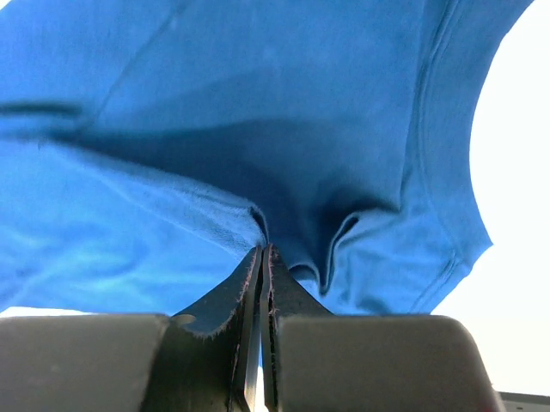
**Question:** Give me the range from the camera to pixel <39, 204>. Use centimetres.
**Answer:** 26.5

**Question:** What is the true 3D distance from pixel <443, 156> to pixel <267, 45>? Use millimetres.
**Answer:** 105

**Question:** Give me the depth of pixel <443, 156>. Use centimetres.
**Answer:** 17.6

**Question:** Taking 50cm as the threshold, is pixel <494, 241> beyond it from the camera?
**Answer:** Nope.

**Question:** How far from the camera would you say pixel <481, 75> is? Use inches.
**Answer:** 5.7

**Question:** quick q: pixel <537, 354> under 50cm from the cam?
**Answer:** Yep.

